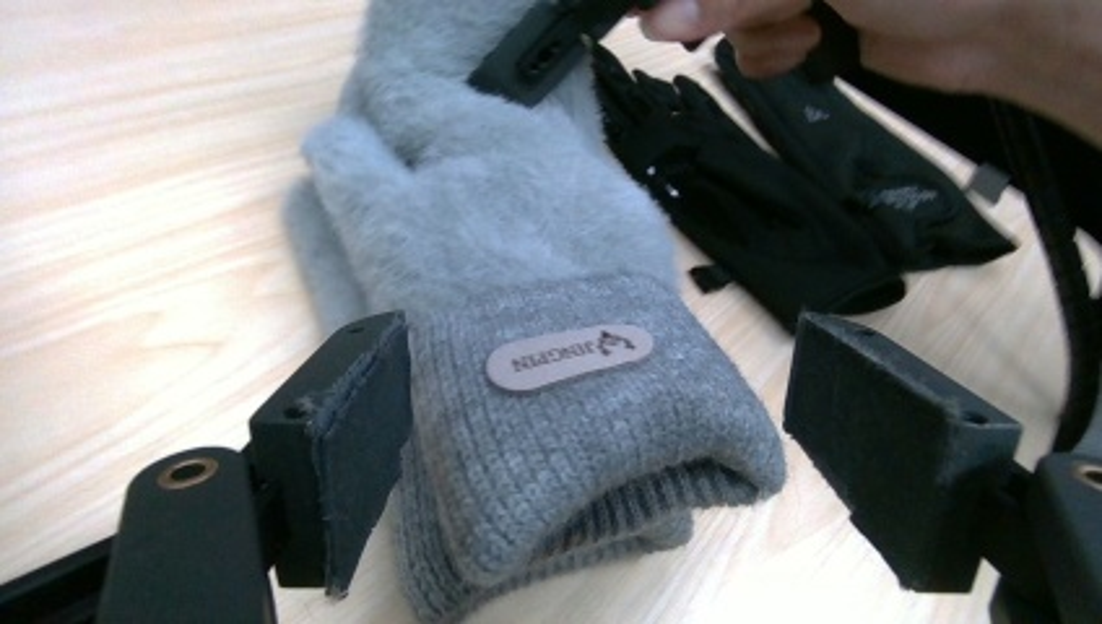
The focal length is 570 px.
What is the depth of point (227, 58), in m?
0.27
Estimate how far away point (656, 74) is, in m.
0.36
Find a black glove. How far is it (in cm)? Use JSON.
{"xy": [783, 240], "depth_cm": 26.5}
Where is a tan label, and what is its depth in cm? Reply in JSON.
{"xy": [534, 362], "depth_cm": 13.5}
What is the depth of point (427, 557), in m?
0.14
